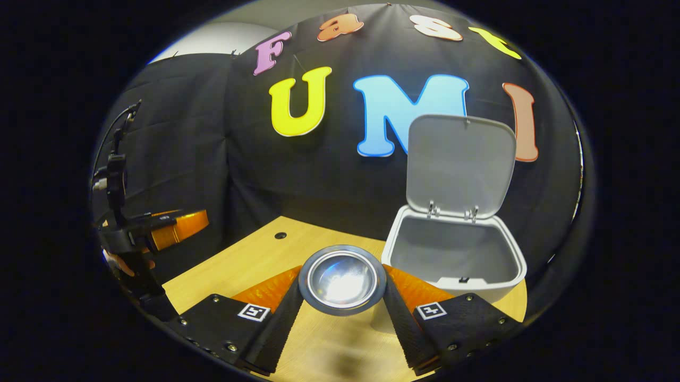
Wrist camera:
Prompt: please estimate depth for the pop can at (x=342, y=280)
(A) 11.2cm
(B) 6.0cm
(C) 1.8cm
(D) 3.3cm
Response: A

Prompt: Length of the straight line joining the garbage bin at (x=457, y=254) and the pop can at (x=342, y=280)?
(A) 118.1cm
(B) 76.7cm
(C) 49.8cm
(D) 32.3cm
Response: D

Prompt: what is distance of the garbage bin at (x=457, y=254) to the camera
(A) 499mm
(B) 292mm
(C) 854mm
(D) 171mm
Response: B

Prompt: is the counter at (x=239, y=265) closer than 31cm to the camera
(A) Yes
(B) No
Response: B

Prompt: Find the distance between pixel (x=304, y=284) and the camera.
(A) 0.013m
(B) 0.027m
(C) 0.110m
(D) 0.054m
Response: C

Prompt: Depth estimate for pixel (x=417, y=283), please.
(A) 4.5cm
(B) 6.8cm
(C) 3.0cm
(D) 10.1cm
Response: D

